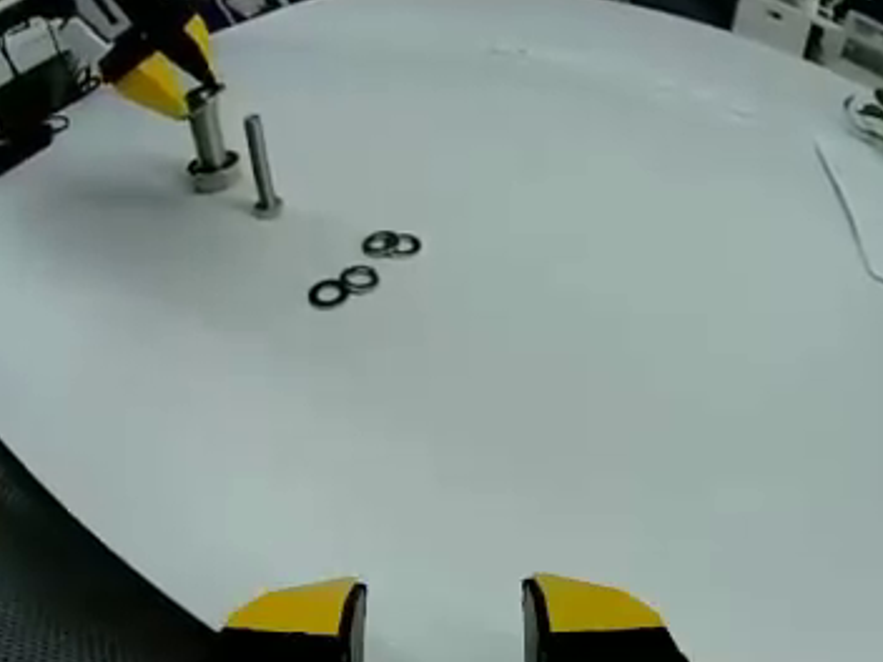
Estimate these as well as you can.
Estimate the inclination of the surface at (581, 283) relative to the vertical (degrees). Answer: Approx. 90°
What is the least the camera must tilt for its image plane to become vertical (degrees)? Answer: Approx. 45°
